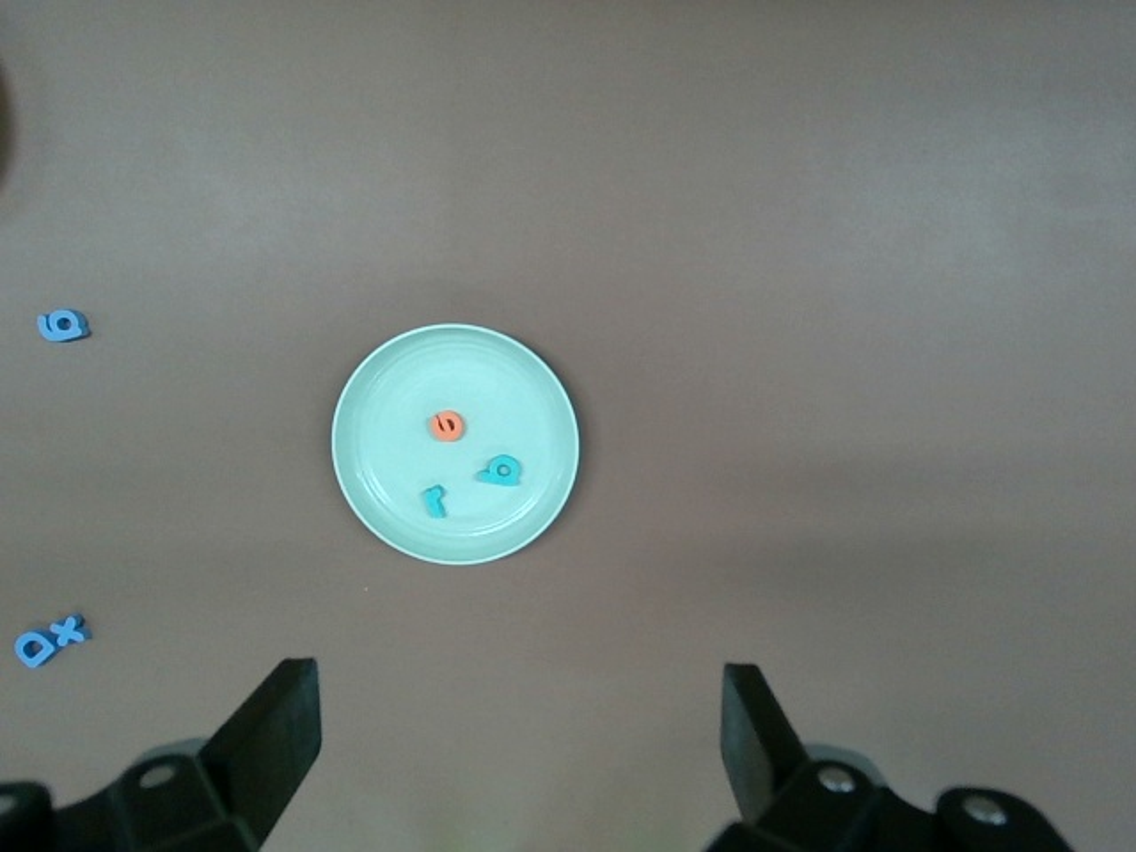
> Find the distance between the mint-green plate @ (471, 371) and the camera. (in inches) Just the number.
22.1
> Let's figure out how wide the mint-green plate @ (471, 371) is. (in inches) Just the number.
7.8
